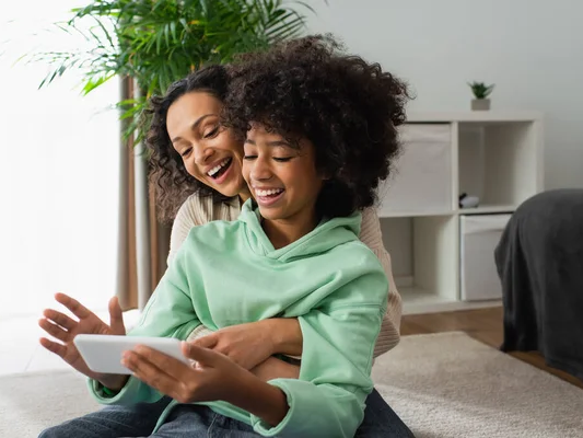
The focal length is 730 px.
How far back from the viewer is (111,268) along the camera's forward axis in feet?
10.6

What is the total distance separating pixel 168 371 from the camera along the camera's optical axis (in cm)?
78

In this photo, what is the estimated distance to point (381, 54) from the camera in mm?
3347

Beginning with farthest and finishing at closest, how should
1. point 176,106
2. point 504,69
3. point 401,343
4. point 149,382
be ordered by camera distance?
point 504,69 > point 401,343 > point 176,106 > point 149,382

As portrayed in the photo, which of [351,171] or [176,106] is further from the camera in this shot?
[176,106]

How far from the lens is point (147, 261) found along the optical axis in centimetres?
295

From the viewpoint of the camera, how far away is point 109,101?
10.2 ft

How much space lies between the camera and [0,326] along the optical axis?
3.01m

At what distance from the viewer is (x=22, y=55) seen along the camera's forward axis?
2.75m

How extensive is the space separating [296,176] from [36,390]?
4.47 ft

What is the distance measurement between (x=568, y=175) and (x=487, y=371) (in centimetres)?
192

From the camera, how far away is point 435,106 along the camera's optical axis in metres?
3.42

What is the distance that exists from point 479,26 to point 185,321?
9.26ft

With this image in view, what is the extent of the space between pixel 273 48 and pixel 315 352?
1.93 ft

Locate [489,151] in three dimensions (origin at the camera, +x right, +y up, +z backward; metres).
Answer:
(0.94, 0.32, -3.45)

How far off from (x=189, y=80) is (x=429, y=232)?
2044 mm

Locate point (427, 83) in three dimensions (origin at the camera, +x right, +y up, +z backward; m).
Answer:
(0.64, 0.63, -3.41)

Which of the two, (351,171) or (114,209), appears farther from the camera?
(114,209)

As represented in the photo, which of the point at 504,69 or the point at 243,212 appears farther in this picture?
the point at 504,69

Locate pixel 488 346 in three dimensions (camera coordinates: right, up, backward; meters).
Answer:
(0.66, -0.43, -2.42)

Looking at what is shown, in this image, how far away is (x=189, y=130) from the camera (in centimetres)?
140

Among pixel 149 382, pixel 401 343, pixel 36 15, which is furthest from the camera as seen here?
pixel 36 15

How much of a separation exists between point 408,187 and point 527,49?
1.15 metres
